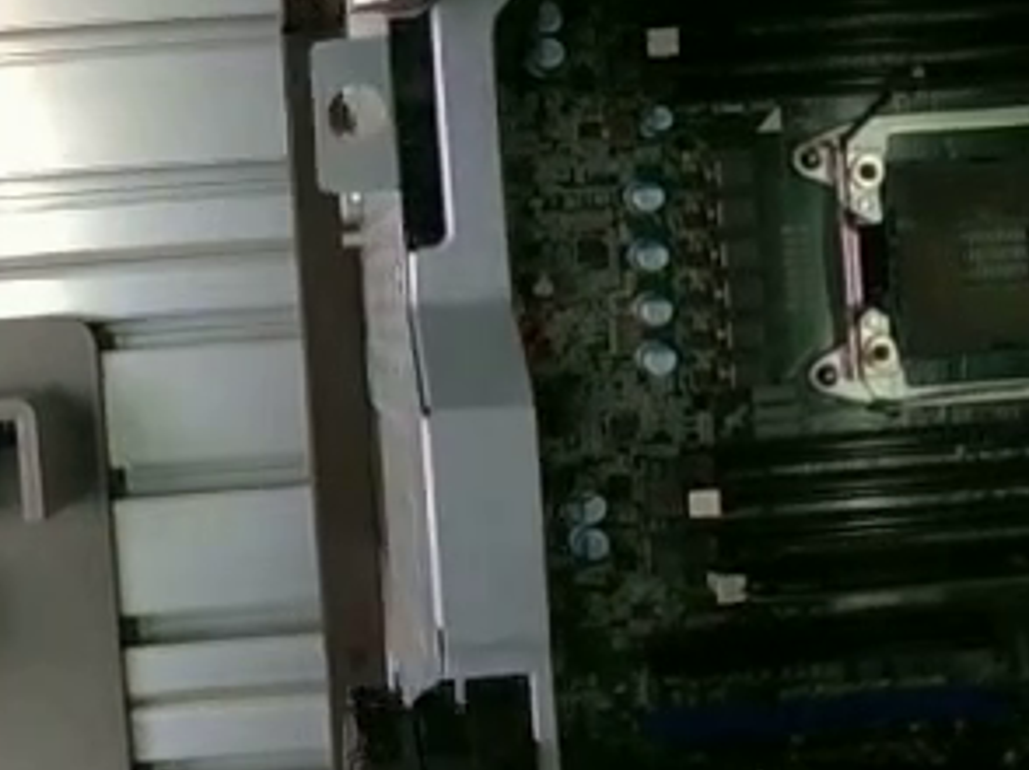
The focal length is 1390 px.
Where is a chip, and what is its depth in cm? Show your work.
Location: (999, 232)
Edge pixels: (997, 131), (997, 355)
Size in the image = 355 - 131 = 224 px
True size ≈ 5.8 cm
Depth = focal length · true size / size in the image = 1390 · 5.8 / 224 = 36.0 cm
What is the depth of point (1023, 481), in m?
0.357
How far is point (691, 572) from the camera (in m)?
0.354
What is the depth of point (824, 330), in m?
0.358
